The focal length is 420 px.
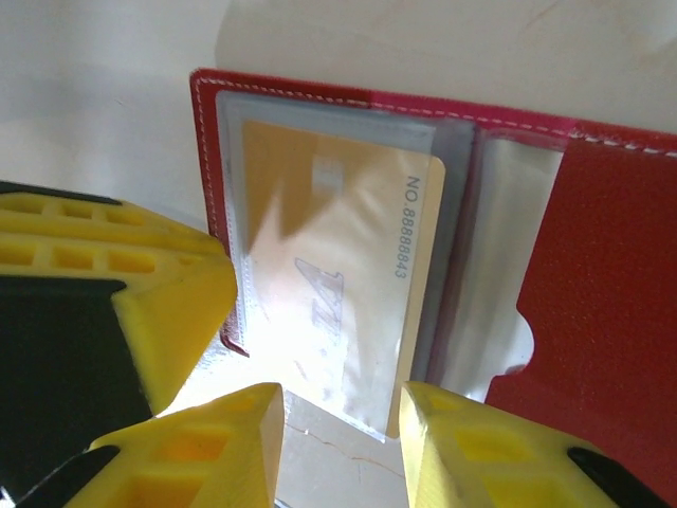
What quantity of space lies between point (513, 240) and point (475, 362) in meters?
0.035

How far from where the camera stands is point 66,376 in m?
0.085

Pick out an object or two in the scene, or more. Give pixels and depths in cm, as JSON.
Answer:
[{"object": "gold card", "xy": [318, 266], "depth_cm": 11.3}]

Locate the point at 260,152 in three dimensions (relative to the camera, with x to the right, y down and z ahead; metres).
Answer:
(-0.020, -0.026, 0.109)

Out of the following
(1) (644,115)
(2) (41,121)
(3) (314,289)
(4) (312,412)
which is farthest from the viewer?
(2) (41,121)

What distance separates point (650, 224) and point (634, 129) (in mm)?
17

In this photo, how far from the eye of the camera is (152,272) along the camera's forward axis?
0.328 feet

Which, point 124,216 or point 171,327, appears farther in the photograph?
point 124,216

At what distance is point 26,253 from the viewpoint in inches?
3.66

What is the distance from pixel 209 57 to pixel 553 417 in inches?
5.20

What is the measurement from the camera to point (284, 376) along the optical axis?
144 mm

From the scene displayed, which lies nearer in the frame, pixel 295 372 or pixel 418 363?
pixel 418 363

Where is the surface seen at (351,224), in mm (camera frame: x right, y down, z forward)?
(4, -7, 102)

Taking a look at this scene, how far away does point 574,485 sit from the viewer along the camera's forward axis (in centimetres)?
5.4

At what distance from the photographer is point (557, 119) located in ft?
0.253

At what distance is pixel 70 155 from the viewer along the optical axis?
0.611ft

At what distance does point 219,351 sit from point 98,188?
3.57 inches

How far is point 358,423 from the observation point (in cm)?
13.1
